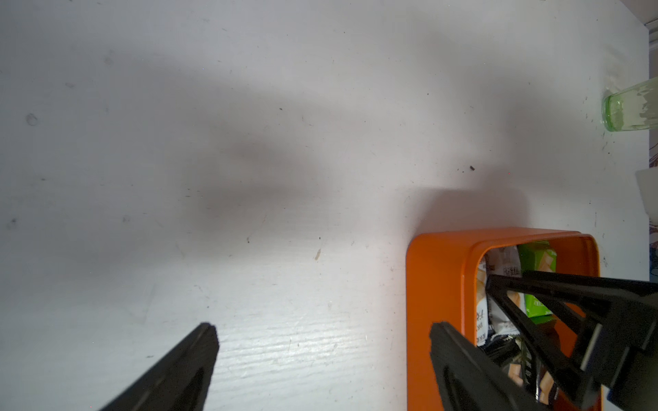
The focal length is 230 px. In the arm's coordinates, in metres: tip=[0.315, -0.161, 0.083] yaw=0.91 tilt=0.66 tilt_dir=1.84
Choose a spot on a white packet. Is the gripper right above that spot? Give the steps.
White packet: at (503, 263)
Spot straight below the gripper: (282, 283)
Error right in the picture ≈ 0.187 m
Error up in the picture ≈ 0.004 m
Picture right, in the arm's axes = (cos(yaw), sin(yaw)) = (cos(0.91), sin(0.91)) = (0.614, 0.790)
Picture up, in the arm's axes = (-sin(yaw), cos(yaw)) = (-0.790, 0.614)
Move = error right × picture right + error up × picture up = 0.187 × (0.614, 0.790) + 0.004 × (-0.790, 0.614) = (0.112, 0.150) m
Goal = tip + move = (0.315, -0.161) + (0.112, 0.150) = (0.427, -0.011) m
Length of the move = √(0.112² + 0.150²) = 0.187 m
Lined up (within 0.02 m)? 0.187 ≥ 0.02, so no
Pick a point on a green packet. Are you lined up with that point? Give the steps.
Green packet: at (538, 257)
Spot straight below the gripper: (282, 283)
Error right in the picture ≈ 0.240 m
Error up in the picture ≈ 0.006 m
Picture right, in the arm's axes = (cos(yaw), sin(yaw)) = (cos(0.91), sin(0.91)) = (0.614, 0.790)
Picture up, in the arm's axes = (-sin(yaw), cos(yaw)) = (-0.790, 0.614)
Move = error right × picture right + error up × picture up = 0.240 × (0.614, 0.790) + 0.006 × (-0.790, 0.614) = (0.143, 0.193) m
Goal = tip + move = (0.315, -0.161) + (0.143, 0.193) = (0.458, 0.032) m
Length of the move = √(0.143² + 0.193²) = 0.240 m
Lined up (within 0.02 m)? 0.240 ≥ 0.02, so no
